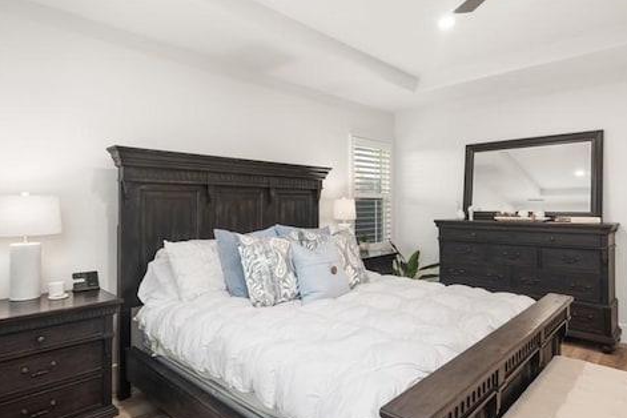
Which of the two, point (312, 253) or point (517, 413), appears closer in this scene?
point (517, 413)

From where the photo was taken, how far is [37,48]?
98.8 inches

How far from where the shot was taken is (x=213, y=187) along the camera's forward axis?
10.4 ft

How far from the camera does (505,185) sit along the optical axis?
4372mm

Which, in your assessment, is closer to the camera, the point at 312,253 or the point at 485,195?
the point at 312,253

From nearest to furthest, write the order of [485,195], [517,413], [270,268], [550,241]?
[517,413]
[270,268]
[550,241]
[485,195]

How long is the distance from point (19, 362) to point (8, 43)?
1891 millimetres

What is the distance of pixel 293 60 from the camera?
3.41 m

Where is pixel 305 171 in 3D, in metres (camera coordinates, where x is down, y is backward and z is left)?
(-0.38, -3.83, 0.08)

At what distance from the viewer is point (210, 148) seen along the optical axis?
3.41 m

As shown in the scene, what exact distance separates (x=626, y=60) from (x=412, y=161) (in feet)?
8.04

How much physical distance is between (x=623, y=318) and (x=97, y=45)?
203 inches

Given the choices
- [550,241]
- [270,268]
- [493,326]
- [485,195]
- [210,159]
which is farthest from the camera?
[485,195]

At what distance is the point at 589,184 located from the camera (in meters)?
3.88

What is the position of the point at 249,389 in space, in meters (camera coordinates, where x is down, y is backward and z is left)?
(0.76, -1.64, 0.27)

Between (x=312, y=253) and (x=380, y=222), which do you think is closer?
(x=312, y=253)

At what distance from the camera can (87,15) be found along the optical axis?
2.64m

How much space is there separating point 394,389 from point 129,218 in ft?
7.07

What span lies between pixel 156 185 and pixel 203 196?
385mm

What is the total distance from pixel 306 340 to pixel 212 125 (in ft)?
7.62

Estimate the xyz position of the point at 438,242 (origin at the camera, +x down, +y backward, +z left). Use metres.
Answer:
(0.41, -4.71, -1.52)

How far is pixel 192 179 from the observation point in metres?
3.03

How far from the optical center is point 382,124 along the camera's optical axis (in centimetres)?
524
